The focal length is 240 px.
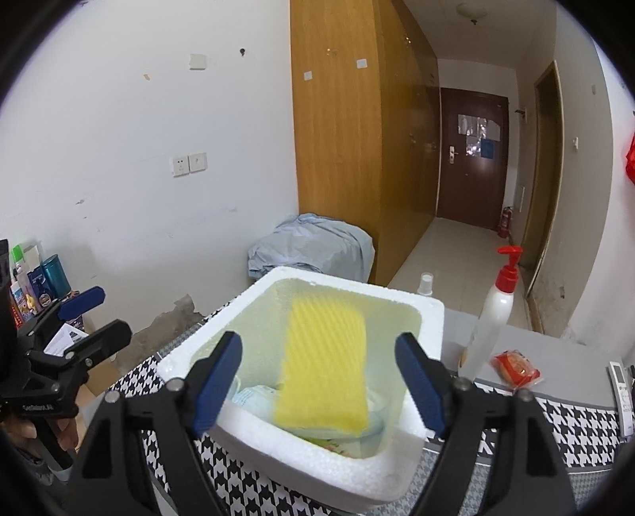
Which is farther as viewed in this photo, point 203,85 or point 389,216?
point 389,216

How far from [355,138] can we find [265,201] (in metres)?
0.639

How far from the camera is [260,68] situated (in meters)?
0.996

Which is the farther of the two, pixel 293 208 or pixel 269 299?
pixel 293 208

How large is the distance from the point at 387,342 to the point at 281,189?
54.85 inches

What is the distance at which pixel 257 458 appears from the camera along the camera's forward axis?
4.61 inches

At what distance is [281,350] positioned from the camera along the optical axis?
26.5 cm

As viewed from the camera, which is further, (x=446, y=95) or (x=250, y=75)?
(x=446, y=95)

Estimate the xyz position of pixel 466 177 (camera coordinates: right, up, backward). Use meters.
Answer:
(2.146, 1.341, -2.870)

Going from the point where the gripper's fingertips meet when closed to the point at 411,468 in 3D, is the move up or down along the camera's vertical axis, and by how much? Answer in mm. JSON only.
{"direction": "down", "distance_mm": 60}

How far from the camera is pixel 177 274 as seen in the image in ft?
3.368

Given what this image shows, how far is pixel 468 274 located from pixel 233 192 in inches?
80.02

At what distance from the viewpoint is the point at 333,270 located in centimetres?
121.6

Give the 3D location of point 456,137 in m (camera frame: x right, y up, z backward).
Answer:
(1.971, 1.898, -2.680)

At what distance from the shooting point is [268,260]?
125.7 cm

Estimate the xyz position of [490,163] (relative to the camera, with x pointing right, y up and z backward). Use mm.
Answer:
(2431, 1507, -2550)

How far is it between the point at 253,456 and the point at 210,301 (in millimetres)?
1236

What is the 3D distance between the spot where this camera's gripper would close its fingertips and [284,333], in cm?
14.3

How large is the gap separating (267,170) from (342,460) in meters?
1.434

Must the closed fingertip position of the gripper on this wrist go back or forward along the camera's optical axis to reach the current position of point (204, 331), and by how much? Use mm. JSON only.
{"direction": "forward", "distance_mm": 47}

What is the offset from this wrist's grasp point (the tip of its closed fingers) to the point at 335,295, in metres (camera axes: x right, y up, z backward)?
(0.015, 0.012, -0.103)

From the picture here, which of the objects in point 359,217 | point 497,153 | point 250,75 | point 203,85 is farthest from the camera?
point 497,153

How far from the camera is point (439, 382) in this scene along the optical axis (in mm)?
72

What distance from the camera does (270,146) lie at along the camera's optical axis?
1.274 meters

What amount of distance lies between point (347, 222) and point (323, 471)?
4.827 ft

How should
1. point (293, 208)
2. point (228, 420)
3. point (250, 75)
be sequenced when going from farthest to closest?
point (293, 208)
point (250, 75)
point (228, 420)

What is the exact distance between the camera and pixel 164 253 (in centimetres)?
94.0
